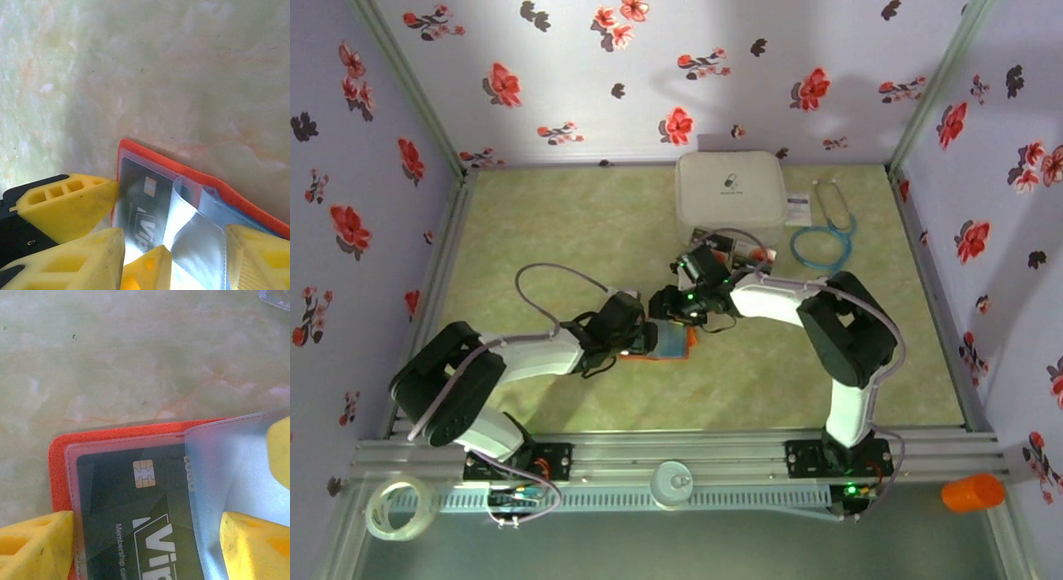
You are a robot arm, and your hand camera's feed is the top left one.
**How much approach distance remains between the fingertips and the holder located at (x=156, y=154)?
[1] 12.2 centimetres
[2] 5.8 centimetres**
[2] 5.8 centimetres

